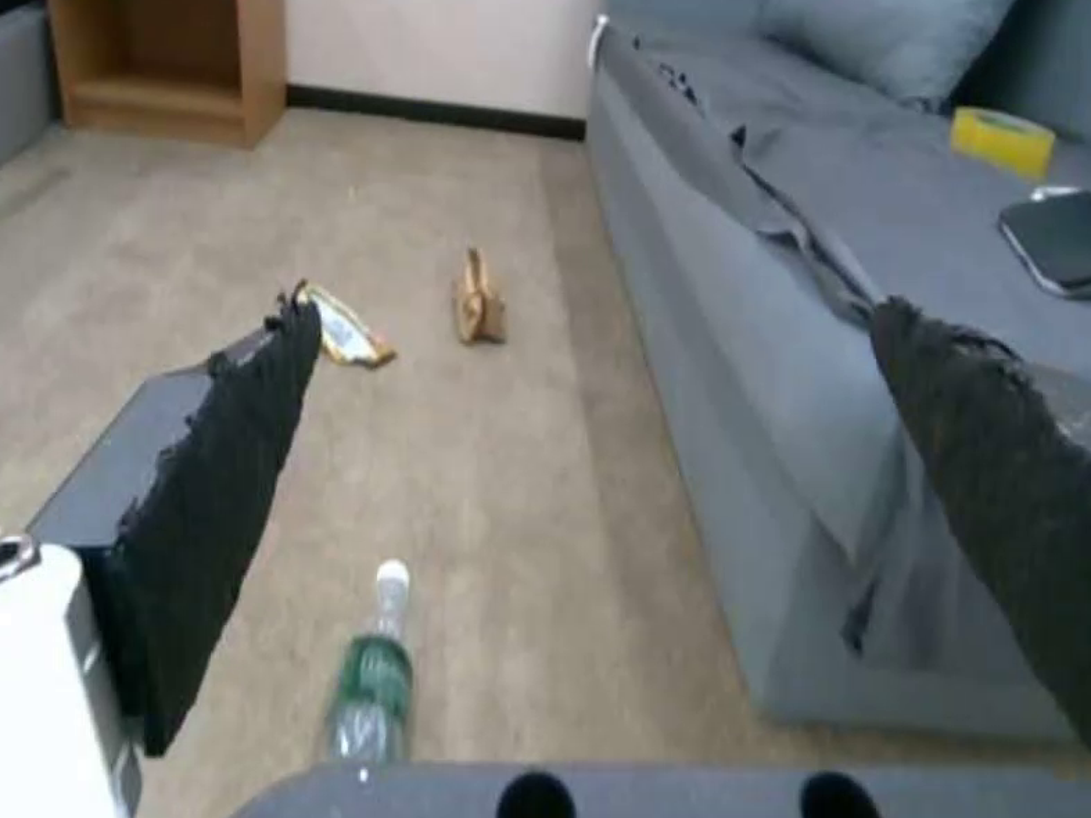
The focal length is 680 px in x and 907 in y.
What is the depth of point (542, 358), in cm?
103.8
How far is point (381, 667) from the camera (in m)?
0.534
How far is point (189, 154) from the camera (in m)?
1.481
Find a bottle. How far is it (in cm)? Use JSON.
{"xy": [369, 685], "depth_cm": 52.0}
